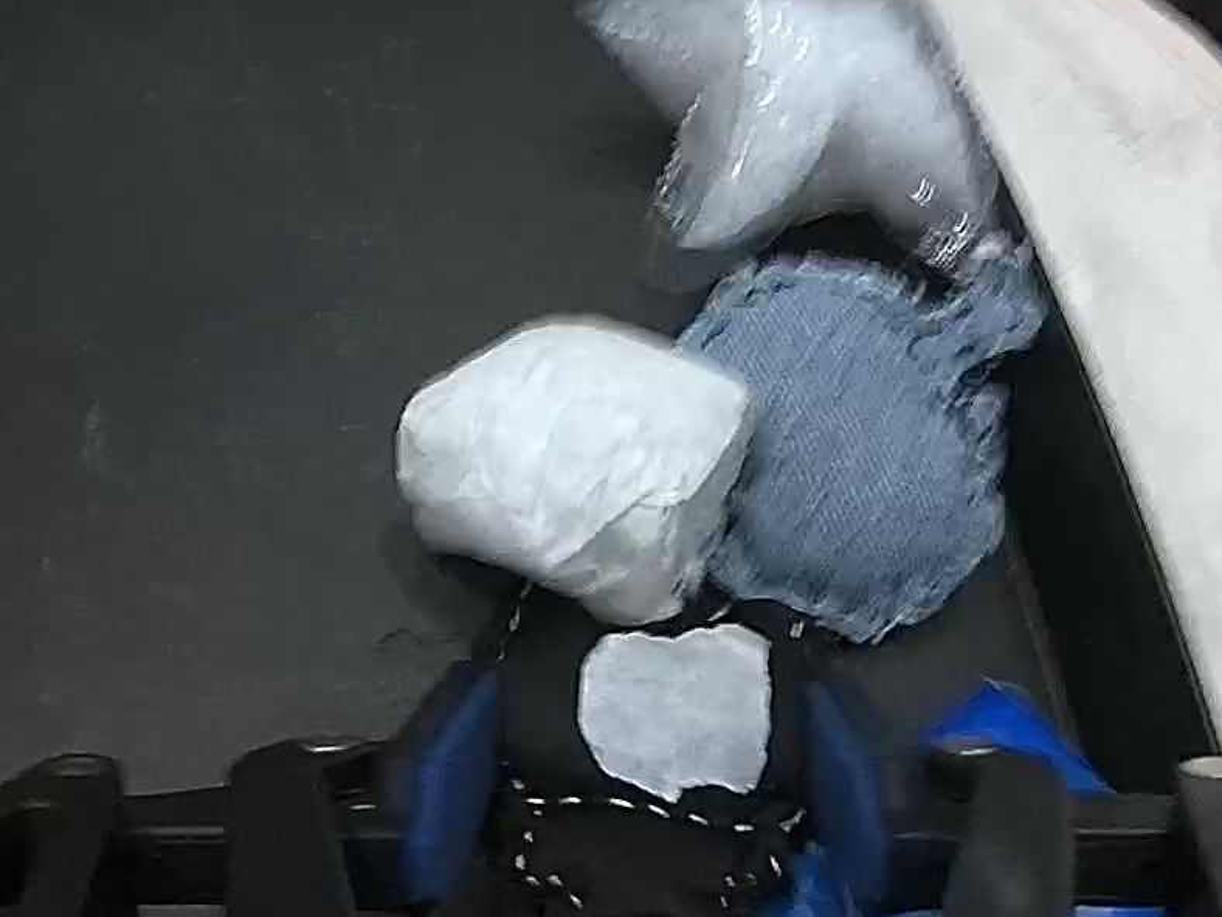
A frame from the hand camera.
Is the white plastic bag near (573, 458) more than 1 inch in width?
Yes.

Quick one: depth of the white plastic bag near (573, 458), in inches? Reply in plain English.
The white plastic bag near (573, 458) has a depth from the camera of 6.1 inches.

